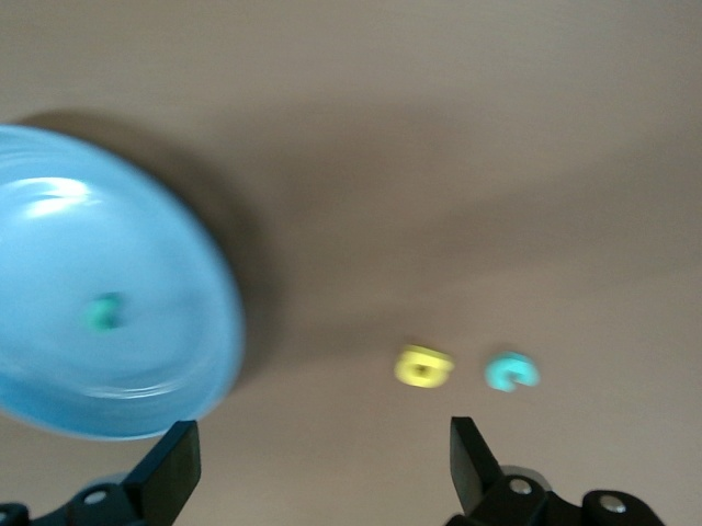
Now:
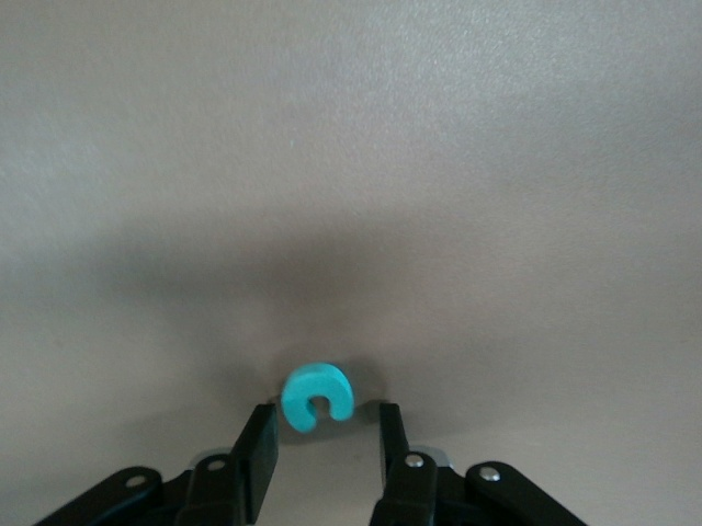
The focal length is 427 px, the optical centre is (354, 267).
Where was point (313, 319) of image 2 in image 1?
[523, 333]
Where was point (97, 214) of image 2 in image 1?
[405, 280]
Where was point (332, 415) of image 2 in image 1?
[526, 383]
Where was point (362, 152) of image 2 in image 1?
[568, 244]
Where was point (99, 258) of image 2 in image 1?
[402, 302]
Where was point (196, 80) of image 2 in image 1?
[474, 209]
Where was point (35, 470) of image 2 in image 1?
[350, 409]
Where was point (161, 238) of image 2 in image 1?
[441, 291]
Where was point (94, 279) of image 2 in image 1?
[398, 313]
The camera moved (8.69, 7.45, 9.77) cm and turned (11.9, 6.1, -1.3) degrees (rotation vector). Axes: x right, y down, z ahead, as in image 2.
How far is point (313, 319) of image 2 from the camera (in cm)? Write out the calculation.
Same point in image 1: (523, 333)
Lens distortion: small
Without the rotation = (523, 333) rotated by (-11.9, -6.1, 1.3) degrees = (477, 428)
Shift in x = 477 − 313 = 164 px
Pixels from centre = 477 − 354 = 123 px
Depth = (focal length × move right − pixels from centre × move ahead) / shift = (427 × 8.69 − 123 × 9.77) / 164 = (3710.63 − 1201.71) / 164 = 2508.92 / 164 = 15.3 cm
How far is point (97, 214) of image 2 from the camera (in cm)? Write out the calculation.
Same point in image 1: (405, 280)
Lens distortion: small
Without the rotation = (405, 280) rotated by (-11.9, -6.1, 1.3) degrees = (359, 371)
Shift in x = 359 − 97 = 262 px
Pixels from centre = 359 − 354 = 5 px
Depth = (focal length × move right − pixels from centre × move ahead) / shift = (427 × 8.69 − 5 × 9.77) / 262 = (3710.63 − 48.85) / 262 = 3661.78 / 262 = 14.0 cm
